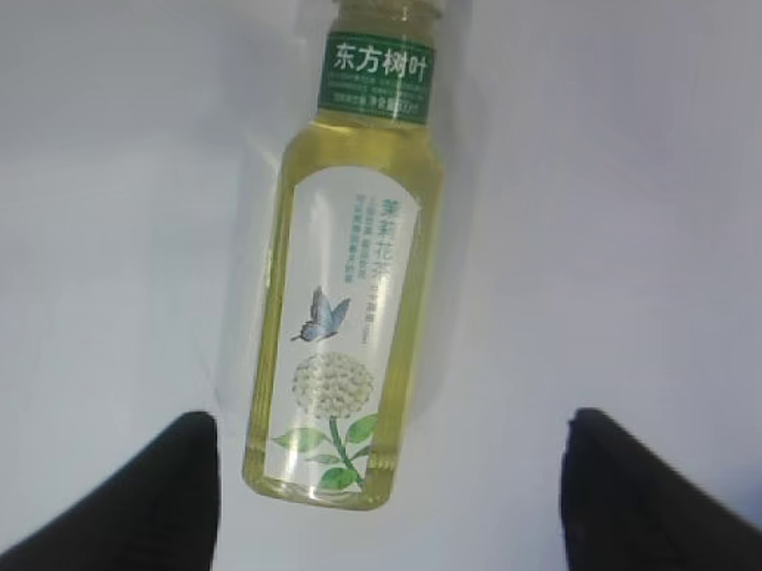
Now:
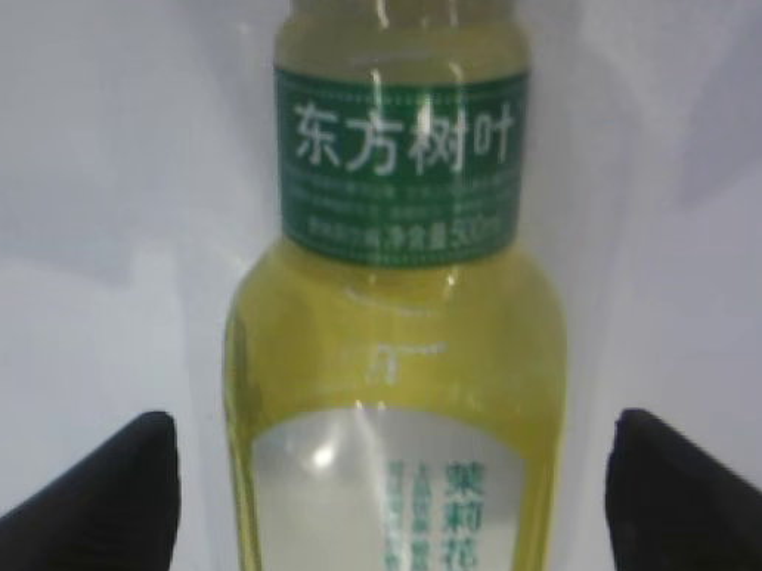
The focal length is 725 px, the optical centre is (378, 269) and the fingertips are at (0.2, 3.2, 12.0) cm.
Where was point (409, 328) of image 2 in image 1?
[373, 140]
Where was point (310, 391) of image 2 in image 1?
[326, 161]
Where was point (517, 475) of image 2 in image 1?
[414, 214]
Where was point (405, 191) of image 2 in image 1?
[379, 81]
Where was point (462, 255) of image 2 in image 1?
[400, 116]
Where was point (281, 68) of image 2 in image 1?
[331, 32]
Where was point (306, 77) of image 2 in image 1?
[343, 32]
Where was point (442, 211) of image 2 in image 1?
[393, 93]
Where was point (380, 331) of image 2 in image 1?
[361, 139]
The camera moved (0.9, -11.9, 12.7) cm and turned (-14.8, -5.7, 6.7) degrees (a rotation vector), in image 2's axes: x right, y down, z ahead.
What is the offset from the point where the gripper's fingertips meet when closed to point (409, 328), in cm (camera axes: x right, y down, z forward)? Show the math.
In image 1: (373, 140)
Lens distortion: small
Without the rotation = (373, 140) rotated by (14.8, 5.7, -6.7) degrees = (420, -71)
Parallax in y = -71 - 328 = -399 px
Pixels from centre = -71 - 269 = -340 px
Depth = (focal length * move down - pixels from centre * move ahead) / parallax = (725 * (-11.9) - (-340) * 12.7) / (-399) = (-8627.5 - (-4318)) / (-399) = -4309.5 / (-399) = 10.8 cm
Right of the camera = (x - centre x) * depth / focal length = (409 - 378) * 10.8 / 725 = 0.5 cm
Down from the camera = (y - centre y) * depth / focal length = (328 - 269) * 10.8 / 725 = 0.9 cm
From the fingertips = (right, down, depth) - fingertips = (0.5, 0.9, 10.8) - (0.2, 3.2, 12.0) = (0.3, -2.3, -1.2) cm
Is that point where the fingertips would close? no
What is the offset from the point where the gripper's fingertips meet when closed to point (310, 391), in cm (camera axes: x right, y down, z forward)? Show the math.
In image 1: (326, 161)
Lens distortion: small
Without the rotation = (326, 161) rotated by (14.8, 5.7, -6.7) degrees = (373, -39)
Parallax in y = -39 - 391 = -430 px
Pixels from centre = -39 - 269 = -308 px
Depth = (focal length * move down - pixels from centre * move ahead) / parallax = (725 * (-11.9) - (-308) * 12.7) / (-430) = (-8627.5 - (-3911.6)) / (-430) = -4715.9 / (-430) = 11.0 cm
Right of the camera = (x - centre x) * depth / focal length = (310 - 378) * 11.0 / 725 = -1.0 cm
Down from the camera = (y - centre y) * depth / focal length = (391 - 269) * 11.0 / 725 = 1.9 cm
From the fingertips = (right, down, depth) - fingertips = (-1.0, 1.9, 11.0) - (0.2, 3.2, 12.0) = (-1.2, -1.3, -1.0) cm
Is that point where the fingertips would close? maybe
